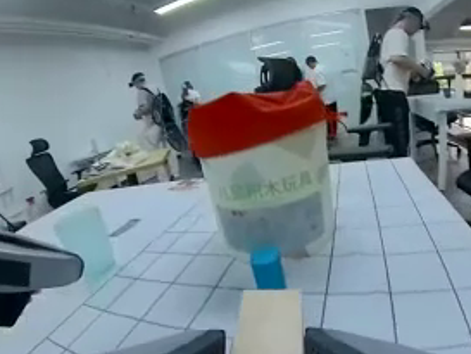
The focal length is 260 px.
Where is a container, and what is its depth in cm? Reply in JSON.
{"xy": [261, 149], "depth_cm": 27.7}
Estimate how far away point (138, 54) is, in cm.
470.8
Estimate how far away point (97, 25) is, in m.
3.32
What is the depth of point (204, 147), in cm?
30.1
